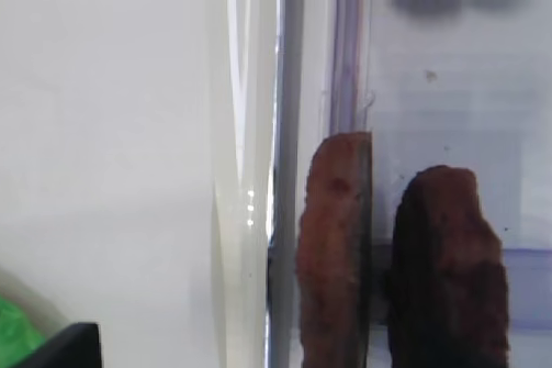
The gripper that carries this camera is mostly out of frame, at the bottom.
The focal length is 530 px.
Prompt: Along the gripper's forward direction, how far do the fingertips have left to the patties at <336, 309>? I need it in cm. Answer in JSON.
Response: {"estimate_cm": 1.4}

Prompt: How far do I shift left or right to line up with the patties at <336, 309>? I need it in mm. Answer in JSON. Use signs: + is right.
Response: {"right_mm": 21}

